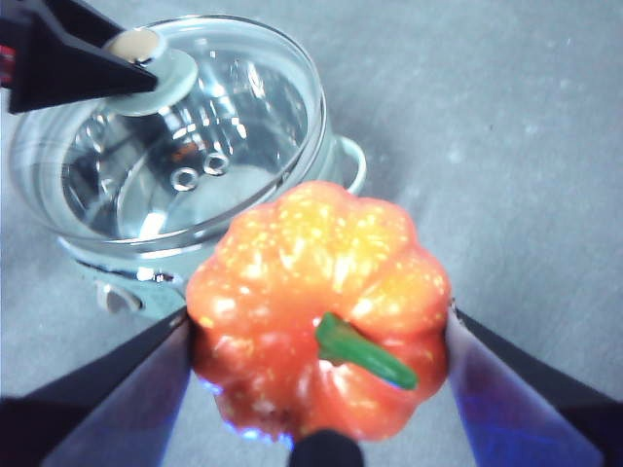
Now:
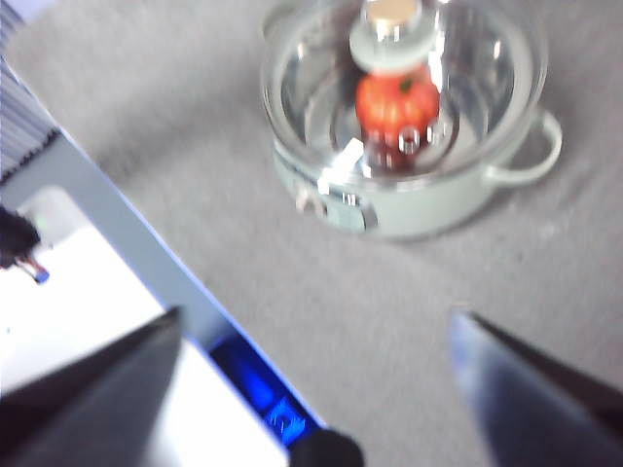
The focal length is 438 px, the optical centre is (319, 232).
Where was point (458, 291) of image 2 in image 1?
hidden
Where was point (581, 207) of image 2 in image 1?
[424, 232]
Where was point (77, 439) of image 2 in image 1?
on the gripper
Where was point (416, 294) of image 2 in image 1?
hidden
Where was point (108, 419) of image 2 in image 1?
on the gripper
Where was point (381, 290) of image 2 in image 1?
hidden
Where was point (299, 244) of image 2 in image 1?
hidden
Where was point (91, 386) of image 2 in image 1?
on the gripper
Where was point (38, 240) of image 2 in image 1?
out of view
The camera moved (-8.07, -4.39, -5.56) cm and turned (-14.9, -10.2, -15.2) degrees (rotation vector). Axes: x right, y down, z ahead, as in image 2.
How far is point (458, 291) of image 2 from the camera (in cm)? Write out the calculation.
Same point in image 1: hidden, so can't triangulate
Depth by eye ≈ 44.1 cm
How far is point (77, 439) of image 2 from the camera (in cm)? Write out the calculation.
Same point in image 1: it moves with the camera, so can't triangulate
Depth by eye ≈ 8.0 cm
